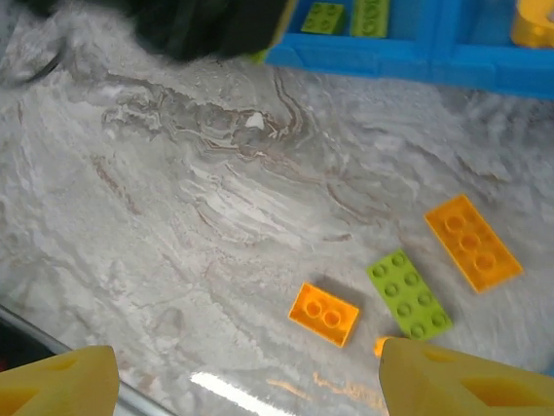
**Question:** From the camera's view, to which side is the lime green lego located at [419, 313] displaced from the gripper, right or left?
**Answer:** Right

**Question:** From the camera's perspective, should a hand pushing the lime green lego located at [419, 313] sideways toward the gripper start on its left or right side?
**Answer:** Right

